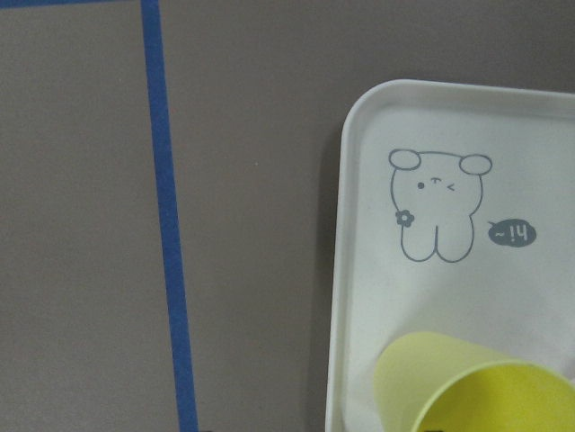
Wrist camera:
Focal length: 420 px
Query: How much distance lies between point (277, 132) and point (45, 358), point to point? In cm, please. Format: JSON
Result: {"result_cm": 17.6}
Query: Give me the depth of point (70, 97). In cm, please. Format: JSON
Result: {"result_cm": 22.8}
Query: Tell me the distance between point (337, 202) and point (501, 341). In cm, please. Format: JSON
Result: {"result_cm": 12.3}
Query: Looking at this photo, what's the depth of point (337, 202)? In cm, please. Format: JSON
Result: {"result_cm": 23.6}
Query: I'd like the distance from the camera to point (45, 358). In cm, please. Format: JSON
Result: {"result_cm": 22.5}
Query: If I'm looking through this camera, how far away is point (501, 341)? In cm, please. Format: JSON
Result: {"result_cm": 23.9}
